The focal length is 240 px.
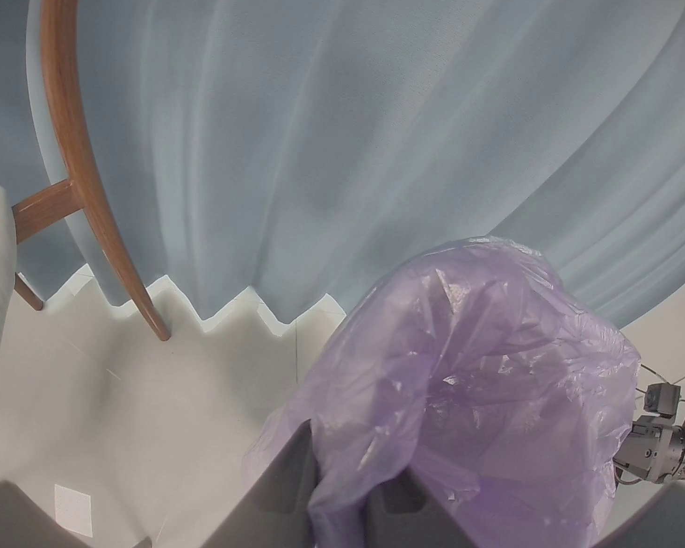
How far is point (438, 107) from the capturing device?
0.236 meters

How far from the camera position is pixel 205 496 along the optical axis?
29.2cm

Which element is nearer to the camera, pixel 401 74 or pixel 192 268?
pixel 401 74

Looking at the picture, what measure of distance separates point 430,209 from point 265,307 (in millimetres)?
435

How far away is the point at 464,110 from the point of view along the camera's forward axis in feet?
0.957

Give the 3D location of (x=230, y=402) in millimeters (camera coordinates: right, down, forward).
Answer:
(-229, 259, 422)

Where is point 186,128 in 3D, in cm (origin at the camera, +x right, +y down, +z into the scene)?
(-14.9, -14.5, 19.1)

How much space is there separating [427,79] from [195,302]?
1.621 feet

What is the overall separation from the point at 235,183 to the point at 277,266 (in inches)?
7.49

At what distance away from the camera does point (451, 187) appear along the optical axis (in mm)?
354

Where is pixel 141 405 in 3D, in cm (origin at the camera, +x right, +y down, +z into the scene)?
(-38.8, 24.6, 33.7)

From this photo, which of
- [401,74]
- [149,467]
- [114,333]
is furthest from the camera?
[114,333]

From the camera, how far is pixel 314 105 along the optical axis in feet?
0.834

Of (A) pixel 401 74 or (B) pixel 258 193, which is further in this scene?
(B) pixel 258 193

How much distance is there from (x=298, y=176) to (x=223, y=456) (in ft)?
1.670

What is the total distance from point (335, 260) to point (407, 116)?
256 mm

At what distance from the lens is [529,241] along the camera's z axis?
42.6 cm

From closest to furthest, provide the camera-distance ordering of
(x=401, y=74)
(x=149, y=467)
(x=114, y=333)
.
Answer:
(x=401, y=74), (x=149, y=467), (x=114, y=333)

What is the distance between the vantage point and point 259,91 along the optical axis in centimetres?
20.8

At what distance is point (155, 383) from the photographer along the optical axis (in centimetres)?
37.4

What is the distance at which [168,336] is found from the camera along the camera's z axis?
43.0 cm

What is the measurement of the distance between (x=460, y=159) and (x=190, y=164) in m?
0.358

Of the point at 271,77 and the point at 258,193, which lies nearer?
the point at 271,77
